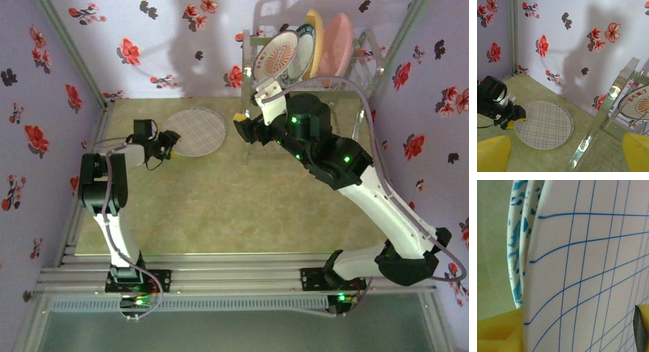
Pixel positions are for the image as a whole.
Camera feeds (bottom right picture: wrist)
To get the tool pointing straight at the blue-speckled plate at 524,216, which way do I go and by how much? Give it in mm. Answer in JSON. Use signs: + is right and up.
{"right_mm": -27, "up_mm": 43}
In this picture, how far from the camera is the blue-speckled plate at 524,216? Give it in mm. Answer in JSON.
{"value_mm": 77}
